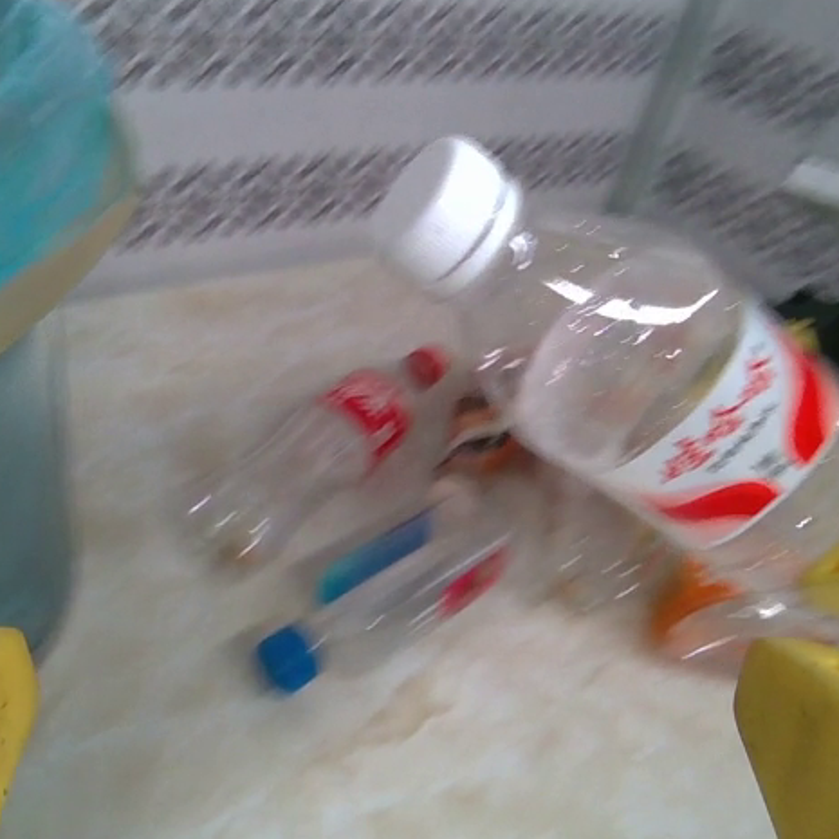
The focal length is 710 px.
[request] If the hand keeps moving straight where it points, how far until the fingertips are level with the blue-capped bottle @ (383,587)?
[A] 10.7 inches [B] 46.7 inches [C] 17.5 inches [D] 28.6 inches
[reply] [A] 10.7 inches
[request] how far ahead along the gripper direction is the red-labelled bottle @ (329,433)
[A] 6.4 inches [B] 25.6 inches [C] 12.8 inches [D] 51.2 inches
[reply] [C] 12.8 inches
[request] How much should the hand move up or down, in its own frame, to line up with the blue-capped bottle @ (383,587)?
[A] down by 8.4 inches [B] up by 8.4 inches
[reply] [A] down by 8.4 inches
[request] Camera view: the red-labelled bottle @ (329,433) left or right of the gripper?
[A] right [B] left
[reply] [B] left
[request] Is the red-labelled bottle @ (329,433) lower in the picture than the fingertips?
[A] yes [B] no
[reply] [B] no
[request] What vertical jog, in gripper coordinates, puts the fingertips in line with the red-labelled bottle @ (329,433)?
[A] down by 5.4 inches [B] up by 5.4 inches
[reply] [A] down by 5.4 inches
